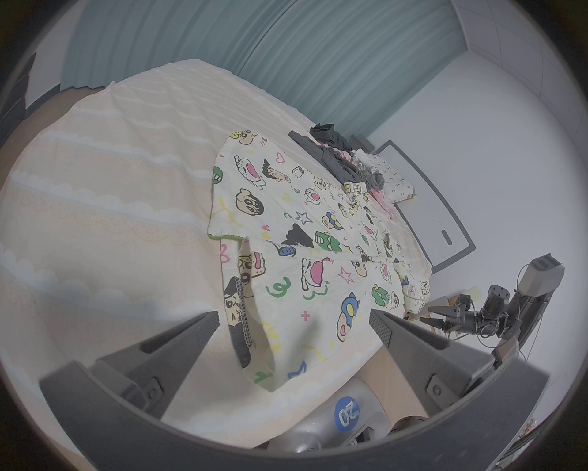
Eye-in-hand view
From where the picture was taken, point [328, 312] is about 13.1 cm away.
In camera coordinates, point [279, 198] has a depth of 23.1 cm.
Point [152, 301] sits 7.9 cm from the camera.
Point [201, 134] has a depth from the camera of 20.3 cm.
